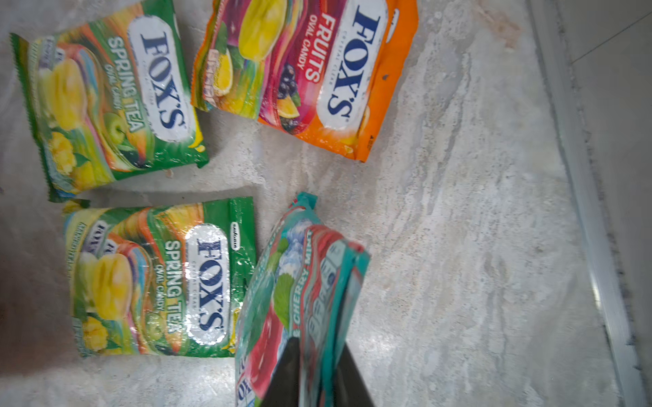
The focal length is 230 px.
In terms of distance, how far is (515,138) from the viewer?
0.638ft

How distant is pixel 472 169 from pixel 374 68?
11.6 cm

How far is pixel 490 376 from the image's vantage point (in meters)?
0.198

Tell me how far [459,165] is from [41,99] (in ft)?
1.154

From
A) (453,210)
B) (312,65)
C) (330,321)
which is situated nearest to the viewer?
(330,321)

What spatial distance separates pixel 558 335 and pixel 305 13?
0.319 m

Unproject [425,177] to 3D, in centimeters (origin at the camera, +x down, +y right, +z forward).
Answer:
(-3.4, 9.7, 19.9)

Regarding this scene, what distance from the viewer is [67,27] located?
0.730 ft

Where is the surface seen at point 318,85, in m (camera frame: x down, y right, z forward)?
(-0.098, 0.003, 0.179)

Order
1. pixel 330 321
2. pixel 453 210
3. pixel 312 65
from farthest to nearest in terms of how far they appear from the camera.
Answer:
pixel 453 210
pixel 312 65
pixel 330 321

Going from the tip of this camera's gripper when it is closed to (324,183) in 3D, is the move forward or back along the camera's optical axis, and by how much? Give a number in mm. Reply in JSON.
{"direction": "forward", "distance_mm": 112}

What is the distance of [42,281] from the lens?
0.227 m

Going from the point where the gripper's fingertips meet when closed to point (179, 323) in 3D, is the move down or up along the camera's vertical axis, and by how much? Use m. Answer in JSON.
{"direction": "down", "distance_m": 0.032}

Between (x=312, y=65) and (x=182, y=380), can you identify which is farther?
(x=182, y=380)

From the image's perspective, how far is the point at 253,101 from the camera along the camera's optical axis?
0.181m

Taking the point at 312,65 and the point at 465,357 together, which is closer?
the point at 312,65

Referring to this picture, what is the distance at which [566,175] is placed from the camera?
19.2cm

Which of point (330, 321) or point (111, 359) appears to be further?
point (111, 359)

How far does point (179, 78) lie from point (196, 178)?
7.8 centimetres

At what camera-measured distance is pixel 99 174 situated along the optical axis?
195 mm

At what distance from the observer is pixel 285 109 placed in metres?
0.180

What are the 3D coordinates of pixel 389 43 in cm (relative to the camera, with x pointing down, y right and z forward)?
(-12.9, 5.9, 18.0)

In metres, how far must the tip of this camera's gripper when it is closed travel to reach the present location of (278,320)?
0.027

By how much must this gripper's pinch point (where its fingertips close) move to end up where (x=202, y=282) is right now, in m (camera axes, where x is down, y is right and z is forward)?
(0.001, -0.096, 0.105)

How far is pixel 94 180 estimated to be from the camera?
197mm

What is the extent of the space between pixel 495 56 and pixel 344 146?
0.497 feet

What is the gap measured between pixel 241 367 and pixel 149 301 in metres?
0.110
